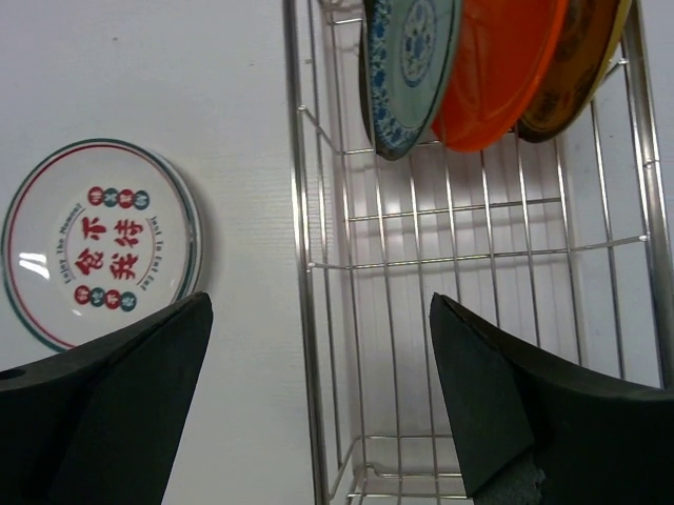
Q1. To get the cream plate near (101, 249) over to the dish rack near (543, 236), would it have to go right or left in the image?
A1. right

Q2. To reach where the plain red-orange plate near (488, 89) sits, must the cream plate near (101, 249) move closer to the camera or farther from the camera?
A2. closer

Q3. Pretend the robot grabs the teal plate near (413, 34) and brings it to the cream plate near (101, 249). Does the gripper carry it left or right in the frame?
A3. left

